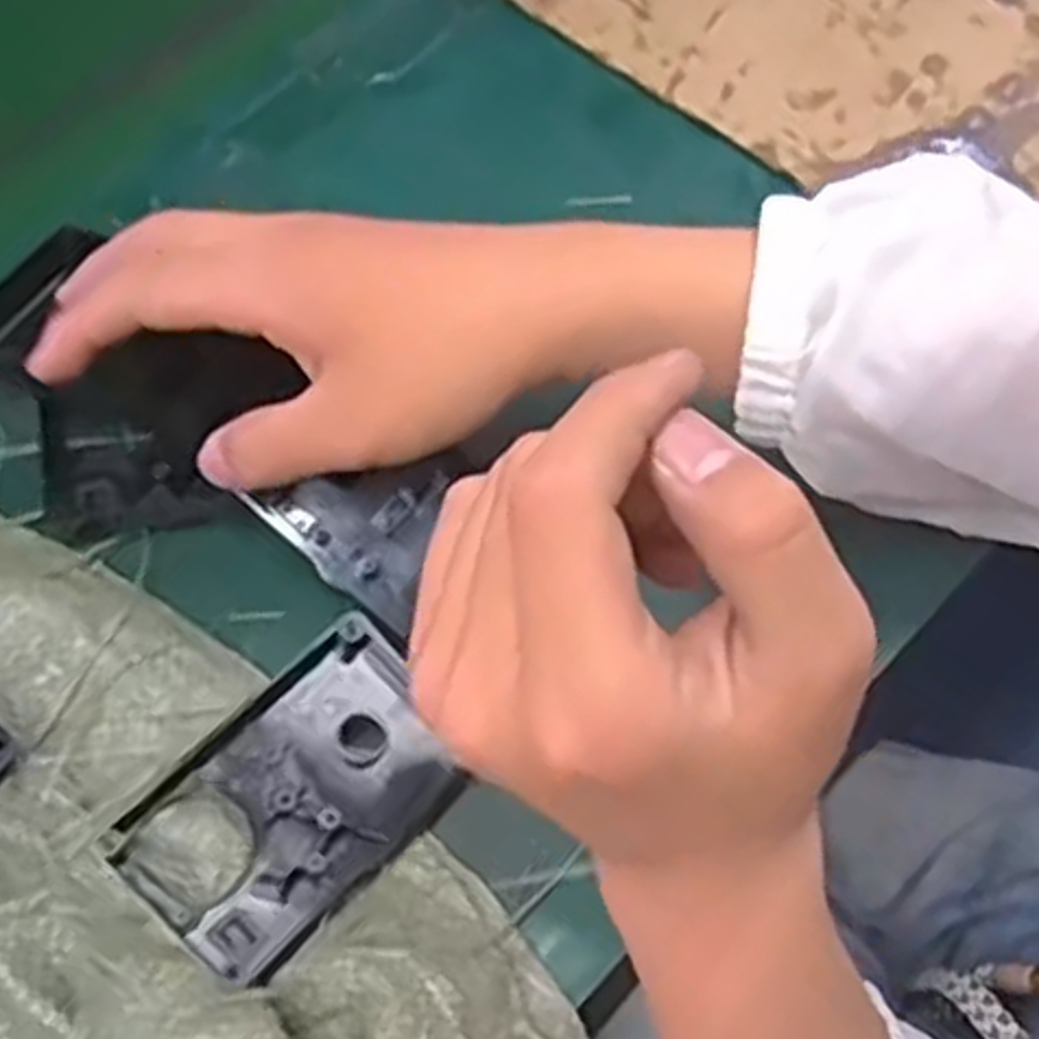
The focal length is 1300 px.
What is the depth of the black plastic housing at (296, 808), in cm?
38.3
